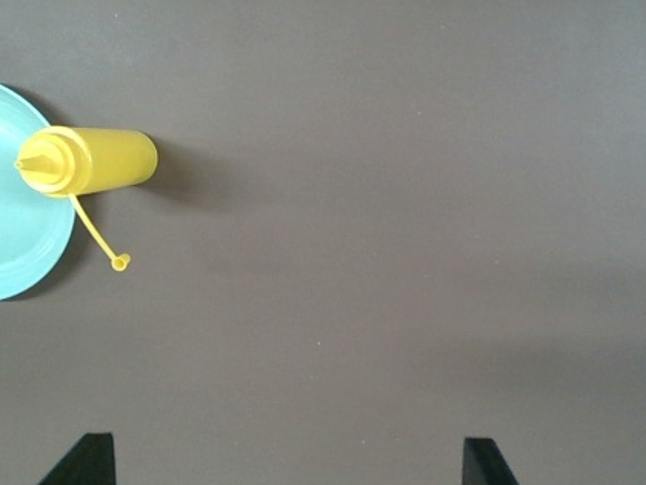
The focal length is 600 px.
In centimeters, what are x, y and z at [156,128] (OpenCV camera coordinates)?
(-14.6, -10.0, 52.1)

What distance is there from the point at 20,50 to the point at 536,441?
58.2 centimetres

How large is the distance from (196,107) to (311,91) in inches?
3.98

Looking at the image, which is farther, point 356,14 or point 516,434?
point 516,434

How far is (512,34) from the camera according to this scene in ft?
1.606

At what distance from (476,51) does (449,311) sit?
0.742 ft

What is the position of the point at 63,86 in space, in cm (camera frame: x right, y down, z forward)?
(-22.6, -13.6, 52.0)

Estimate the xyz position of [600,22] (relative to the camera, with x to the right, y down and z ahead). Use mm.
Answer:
(230, -183, 483)

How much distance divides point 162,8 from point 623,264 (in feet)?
1.499

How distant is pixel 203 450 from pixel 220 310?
14.2 centimetres

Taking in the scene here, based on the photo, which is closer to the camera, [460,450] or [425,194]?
[425,194]

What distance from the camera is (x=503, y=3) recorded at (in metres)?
0.486

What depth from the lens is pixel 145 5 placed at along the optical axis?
503mm

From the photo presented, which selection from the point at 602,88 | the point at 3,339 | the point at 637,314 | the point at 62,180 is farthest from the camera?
the point at 3,339

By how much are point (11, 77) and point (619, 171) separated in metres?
0.535

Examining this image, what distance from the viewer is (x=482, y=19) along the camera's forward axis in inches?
19.25

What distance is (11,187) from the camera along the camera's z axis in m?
0.533

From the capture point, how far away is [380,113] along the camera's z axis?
507mm

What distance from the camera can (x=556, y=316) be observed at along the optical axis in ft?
1.736

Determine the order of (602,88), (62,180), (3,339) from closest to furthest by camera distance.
1. (62,180)
2. (602,88)
3. (3,339)

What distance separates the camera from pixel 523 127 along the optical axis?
502 millimetres

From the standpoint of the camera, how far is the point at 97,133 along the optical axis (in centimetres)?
43.0
